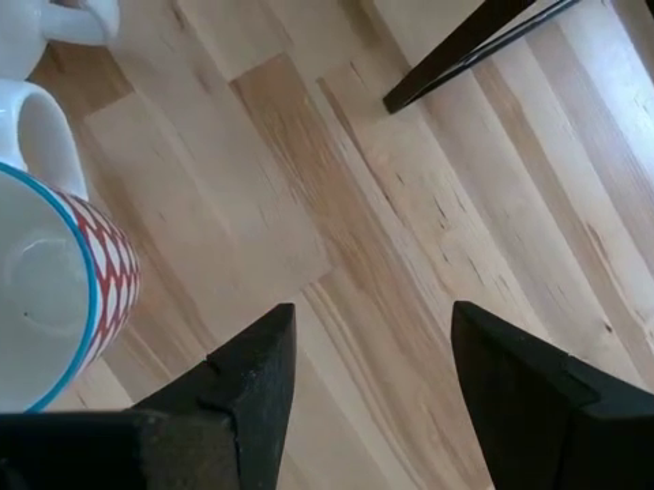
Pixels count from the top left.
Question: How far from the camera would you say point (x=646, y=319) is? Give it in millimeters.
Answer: roughly 293 millimeters

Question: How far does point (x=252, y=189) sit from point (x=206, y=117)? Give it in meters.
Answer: roughly 0.046 meters

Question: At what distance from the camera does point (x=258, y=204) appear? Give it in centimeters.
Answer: roughly 24.7 centimeters

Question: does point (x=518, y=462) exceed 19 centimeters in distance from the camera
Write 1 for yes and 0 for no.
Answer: 0

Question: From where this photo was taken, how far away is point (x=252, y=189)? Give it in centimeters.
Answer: roughly 24.6 centimeters

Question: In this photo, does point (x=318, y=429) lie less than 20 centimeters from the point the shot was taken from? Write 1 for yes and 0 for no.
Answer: 0

